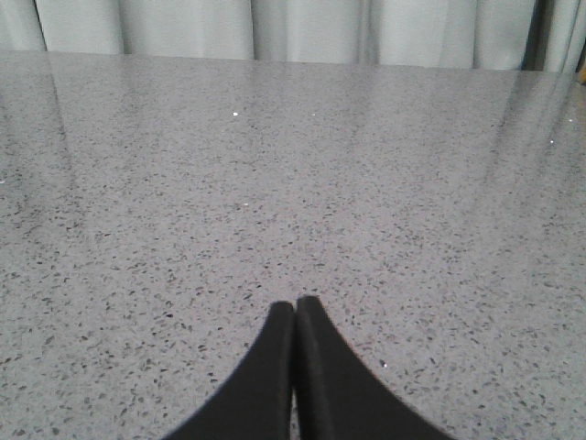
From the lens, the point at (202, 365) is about 7in away.
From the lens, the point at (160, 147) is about 14in away.
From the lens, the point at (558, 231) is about 11in away.
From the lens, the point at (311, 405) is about 3in away.
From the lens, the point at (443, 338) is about 8in away.
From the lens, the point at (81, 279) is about 8in away.
